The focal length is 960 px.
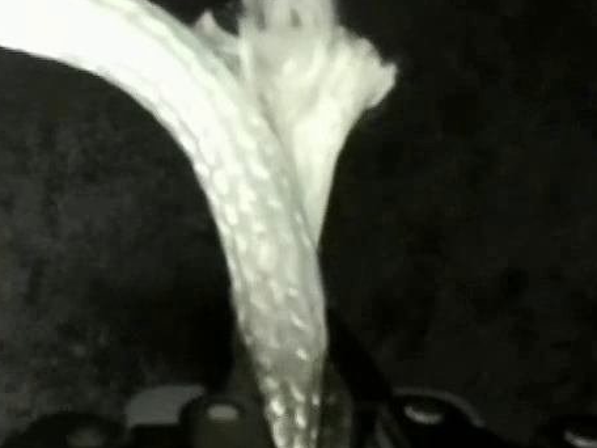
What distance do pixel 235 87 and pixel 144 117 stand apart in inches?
0.71

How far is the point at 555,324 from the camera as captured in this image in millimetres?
177

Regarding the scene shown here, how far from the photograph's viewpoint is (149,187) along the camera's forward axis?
0.545 ft

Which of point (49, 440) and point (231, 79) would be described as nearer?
point (49, 440)

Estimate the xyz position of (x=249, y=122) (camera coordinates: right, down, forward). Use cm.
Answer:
(-0.8, -1.6, 15.5)

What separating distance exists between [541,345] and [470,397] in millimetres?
15

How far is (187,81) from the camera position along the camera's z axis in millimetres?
152

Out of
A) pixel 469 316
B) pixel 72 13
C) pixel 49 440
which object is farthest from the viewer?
pixel 469 316

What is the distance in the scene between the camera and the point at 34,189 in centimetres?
16.5

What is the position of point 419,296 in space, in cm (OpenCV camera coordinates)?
(2.0, 1.3, 17.4)

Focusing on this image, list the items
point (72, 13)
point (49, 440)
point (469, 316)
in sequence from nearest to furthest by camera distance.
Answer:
point (49, 440) < point (72, 13) < point (469, 316)

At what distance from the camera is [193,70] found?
0.500 feet

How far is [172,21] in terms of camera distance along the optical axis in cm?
15.4

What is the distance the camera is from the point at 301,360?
15.9cm

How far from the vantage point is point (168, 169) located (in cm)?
16.5

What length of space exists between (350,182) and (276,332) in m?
0.03

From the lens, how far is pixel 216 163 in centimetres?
15.4

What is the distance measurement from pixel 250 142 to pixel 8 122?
0.04 metres

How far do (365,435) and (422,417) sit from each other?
0.01 metres

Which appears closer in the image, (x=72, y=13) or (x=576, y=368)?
(x=72, y=13)

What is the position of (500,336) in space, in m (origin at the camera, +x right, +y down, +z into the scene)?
(0.034, 0.019, 0.177)

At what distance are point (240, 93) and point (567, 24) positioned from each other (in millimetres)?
51
